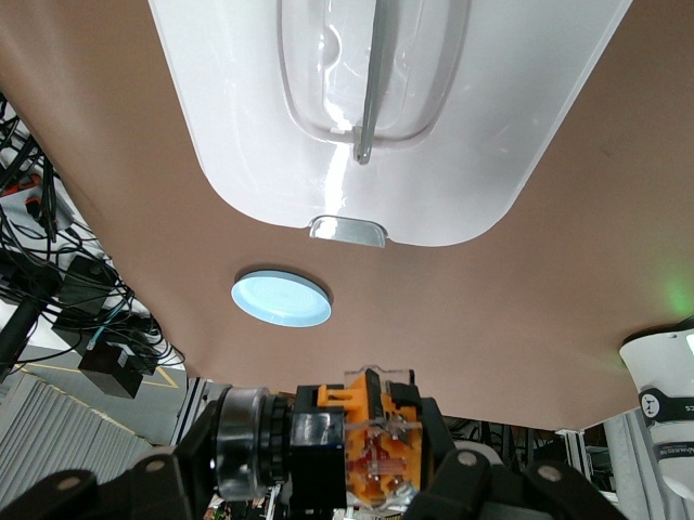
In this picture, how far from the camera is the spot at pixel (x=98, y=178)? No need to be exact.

From the viewpoint of this photo, the spot at pixel (x=98, y=178) is 58cm away.

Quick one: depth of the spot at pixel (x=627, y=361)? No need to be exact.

The depth of the spot at pixel (x=627, y=361) is 75cm.

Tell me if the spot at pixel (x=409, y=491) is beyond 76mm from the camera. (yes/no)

Yes

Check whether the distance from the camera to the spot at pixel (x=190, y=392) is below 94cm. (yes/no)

No

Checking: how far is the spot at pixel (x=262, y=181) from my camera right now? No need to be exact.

The spot at pixel (x=262, y=181) lies at roughly 31cm from the camera.

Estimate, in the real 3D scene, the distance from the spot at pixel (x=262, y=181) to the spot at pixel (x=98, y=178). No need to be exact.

The spot at pixel (x=262, y=181) and the spot at pixel (x=98, y=178) are 39cm apart.

